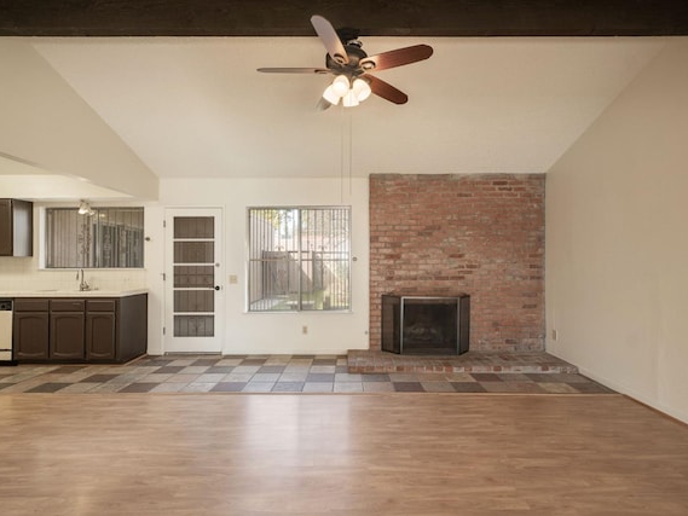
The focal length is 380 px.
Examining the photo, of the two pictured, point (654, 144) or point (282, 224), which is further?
point (282, 224)

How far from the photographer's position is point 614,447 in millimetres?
2577

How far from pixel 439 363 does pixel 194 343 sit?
3278 mm

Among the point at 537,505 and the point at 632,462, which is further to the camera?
the point at 632,462

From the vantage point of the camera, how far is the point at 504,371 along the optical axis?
14.4 feet

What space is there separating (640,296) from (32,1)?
5326 millimetres

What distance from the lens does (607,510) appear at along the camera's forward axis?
193 centimetres

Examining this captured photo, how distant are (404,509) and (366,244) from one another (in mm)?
3583

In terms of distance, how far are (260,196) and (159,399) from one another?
2846 mm

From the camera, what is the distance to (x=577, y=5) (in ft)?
8.67

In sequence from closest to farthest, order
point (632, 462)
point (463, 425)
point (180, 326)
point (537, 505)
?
1. point (537, 505)
2. point (632, 462)
3. point (463, 425)
4. point (180, 326)

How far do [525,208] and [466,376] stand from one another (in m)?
2.40

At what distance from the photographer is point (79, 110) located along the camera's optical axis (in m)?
3.72

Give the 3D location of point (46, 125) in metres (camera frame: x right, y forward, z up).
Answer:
(-2.60, 3.34, 1.16)

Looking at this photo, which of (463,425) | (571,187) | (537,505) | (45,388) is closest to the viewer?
(537,505)

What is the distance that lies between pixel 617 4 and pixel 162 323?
5.74 metres

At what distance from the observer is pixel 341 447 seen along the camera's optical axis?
256 centimetres

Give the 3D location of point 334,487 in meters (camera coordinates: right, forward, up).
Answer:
(-0.05, 2.12, -1.27)

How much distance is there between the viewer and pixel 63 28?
8.84 feet

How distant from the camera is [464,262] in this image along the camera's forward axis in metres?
5.12

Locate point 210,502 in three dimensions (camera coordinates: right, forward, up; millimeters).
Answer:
(-697, 2003, -1279)

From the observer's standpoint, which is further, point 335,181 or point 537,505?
point 335,181

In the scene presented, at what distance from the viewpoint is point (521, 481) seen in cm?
218
